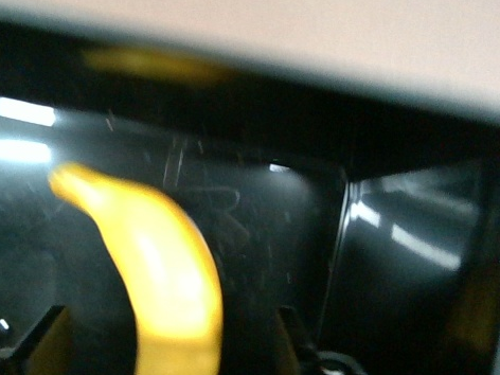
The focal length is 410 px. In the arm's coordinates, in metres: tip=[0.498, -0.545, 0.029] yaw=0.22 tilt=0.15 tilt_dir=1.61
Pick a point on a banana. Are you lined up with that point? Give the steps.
Banana: at (158, 250)
Going straight down, the gripper lands at: (172, 341)
Gap right in the image ≈ -0.005 m
Gap up in the image ≈ 0.037 m
Image right, in the arm's axes = (cos(yaw), sin(yaw)) = (cos(0.22), sin(0.22)) = (0.976, 0.218)
Image up, in the arm's axes = (-sin(yaw), cos(yaw)) = (-0.218, 0.976)
Move = gap right × image right + gap up × image up = -0.005 × (0.976, 0.218) + 0.037 × (-0.218, 0.976) = (-0.013, 0.035) m
New position = tip + move = (0.498, -0.545) + (-0.013, 0.035) = (0.485, -0.510) m
Length of the move = √((-0.013)² + 0.035²) = 0.037 m
Lined up (within 0.02 m)? 0.037 ≥ 0.02, so no
